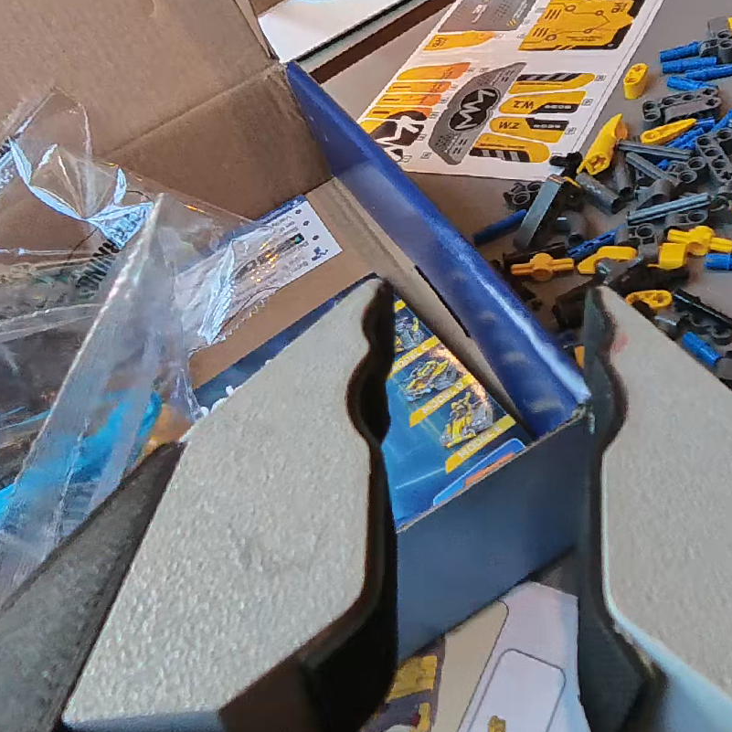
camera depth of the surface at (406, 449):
233 mm
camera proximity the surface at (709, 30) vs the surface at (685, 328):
the surface at (685, 328)
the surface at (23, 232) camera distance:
294 mm
